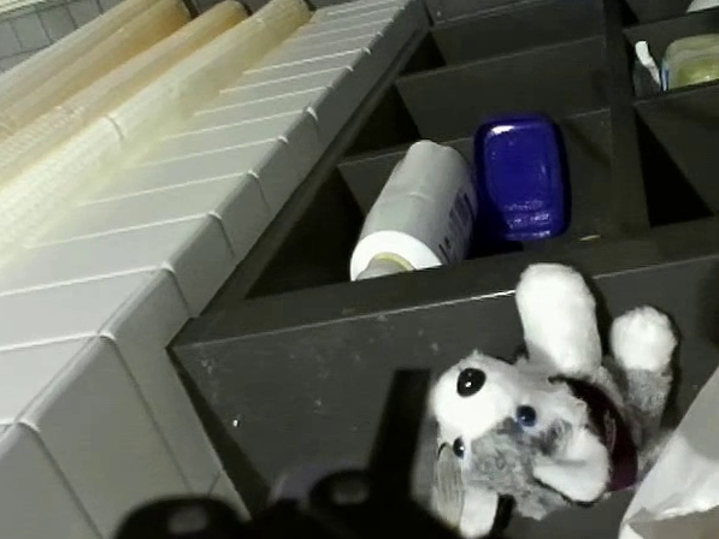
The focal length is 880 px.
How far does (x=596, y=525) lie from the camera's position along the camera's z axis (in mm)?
550

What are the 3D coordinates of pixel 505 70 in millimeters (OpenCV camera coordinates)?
(160, -219, 967)

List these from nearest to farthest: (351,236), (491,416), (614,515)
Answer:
(491,416), (614,515), (351,236)

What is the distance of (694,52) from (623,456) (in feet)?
1.91

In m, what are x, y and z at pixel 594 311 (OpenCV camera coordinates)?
(0.117, 0.021, 0.431)

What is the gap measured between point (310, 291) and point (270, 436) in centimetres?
8.9

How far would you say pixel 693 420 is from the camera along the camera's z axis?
286mm

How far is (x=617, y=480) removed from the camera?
392mm

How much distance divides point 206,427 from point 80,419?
4.21 inches

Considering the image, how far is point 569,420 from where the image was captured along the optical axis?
367 mm

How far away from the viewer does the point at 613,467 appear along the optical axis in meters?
0.39

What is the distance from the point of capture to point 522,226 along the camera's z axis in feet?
2.45

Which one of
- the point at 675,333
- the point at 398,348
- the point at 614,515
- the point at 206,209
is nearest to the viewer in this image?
the point at 675,333

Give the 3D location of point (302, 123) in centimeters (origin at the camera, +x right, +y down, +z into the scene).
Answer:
(-4.7, -12.8, 80.1)

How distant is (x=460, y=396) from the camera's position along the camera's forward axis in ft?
1.20

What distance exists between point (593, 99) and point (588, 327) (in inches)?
23.04

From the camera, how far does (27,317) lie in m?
0.54

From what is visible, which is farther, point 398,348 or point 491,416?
point 398,348

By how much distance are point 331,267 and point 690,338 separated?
12.79 inches

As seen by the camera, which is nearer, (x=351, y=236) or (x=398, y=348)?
(x=398, y=348)

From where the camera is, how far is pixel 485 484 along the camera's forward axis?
1.187 feet

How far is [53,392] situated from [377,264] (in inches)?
8.59

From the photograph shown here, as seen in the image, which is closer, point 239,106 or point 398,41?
point 239,106
